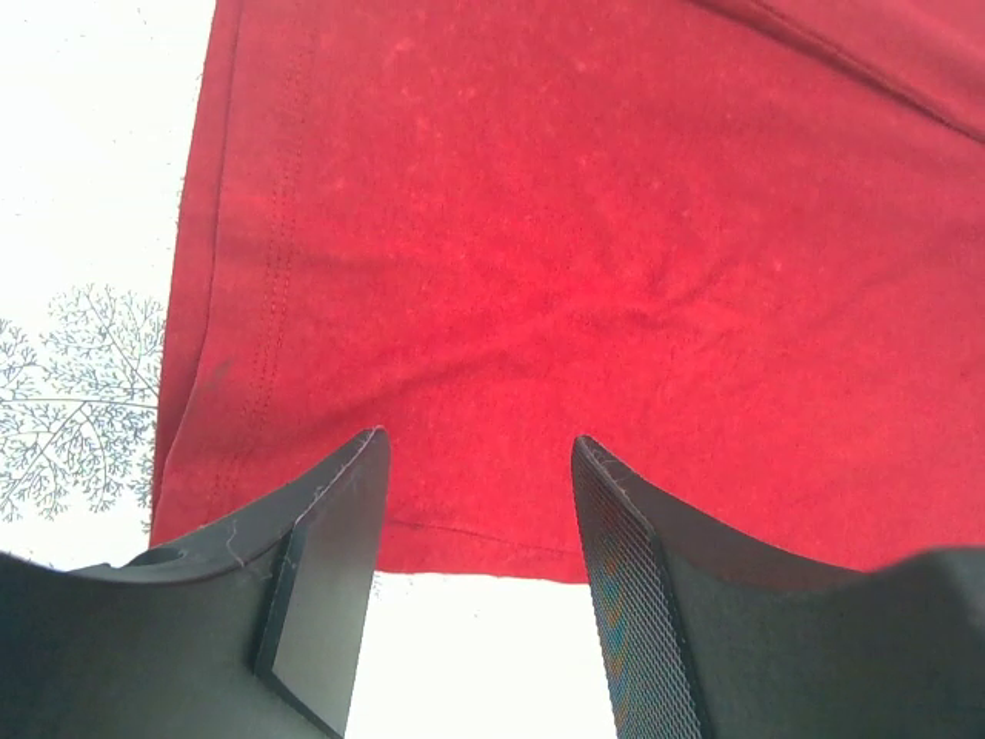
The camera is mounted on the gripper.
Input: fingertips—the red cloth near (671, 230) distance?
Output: 15.9 centimeters
